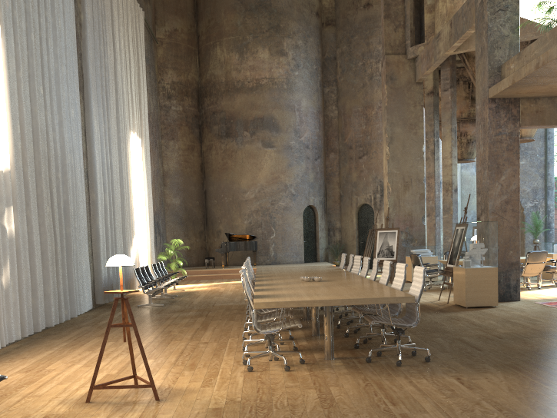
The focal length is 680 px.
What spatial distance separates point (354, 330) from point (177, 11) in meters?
20.7

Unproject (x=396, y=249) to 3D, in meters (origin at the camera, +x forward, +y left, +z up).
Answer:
(18.04, -3.17, -1.08)

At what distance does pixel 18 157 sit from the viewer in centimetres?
996

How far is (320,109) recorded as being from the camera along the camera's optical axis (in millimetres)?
27890

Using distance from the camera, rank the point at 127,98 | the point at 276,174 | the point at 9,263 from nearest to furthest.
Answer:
the point at 9,263, the point at 127,98, the point at 276,174

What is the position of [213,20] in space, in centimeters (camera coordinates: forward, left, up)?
(2716, 246, 714)

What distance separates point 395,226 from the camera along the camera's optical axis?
19841 millimetres

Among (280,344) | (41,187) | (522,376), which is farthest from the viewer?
(41,187)

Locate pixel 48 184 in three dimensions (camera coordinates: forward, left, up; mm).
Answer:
(11235, 3754, 389)

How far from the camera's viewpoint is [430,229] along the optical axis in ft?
68.7

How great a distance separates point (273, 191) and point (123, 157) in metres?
9.42

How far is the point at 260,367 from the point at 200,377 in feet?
2.37

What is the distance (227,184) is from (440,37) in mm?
11562

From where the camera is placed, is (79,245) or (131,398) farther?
(79,245)

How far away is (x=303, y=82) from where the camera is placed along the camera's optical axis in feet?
88.7

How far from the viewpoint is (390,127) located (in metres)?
20.0

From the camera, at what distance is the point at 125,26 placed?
19407mm

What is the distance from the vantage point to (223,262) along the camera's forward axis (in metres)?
24.4

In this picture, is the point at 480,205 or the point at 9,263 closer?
the point at 9,263

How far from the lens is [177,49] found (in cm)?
2714

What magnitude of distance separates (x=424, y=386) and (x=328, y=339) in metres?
1.70

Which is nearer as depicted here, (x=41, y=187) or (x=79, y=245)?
(x=41, y=187)

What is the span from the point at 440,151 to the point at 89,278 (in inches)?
673
